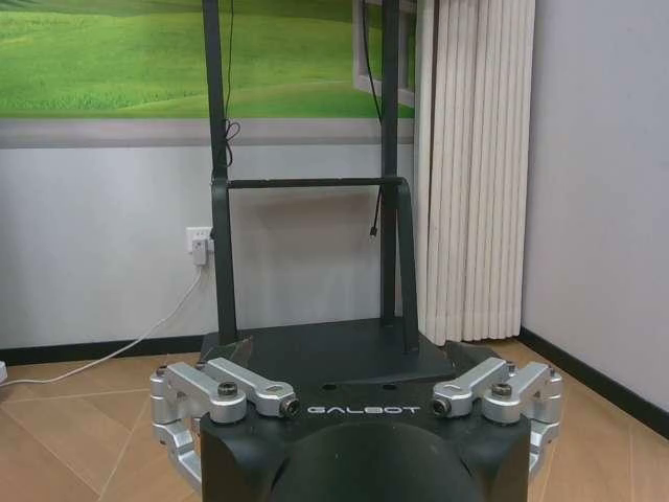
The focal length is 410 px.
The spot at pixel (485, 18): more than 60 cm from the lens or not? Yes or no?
Yes
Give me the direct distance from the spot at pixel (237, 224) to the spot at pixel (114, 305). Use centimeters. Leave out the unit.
49.2
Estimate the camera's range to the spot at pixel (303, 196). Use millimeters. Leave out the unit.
1383
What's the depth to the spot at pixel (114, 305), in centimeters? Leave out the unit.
135.8
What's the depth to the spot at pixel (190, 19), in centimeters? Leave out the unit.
122.4
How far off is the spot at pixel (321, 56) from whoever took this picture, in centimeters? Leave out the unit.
130.4
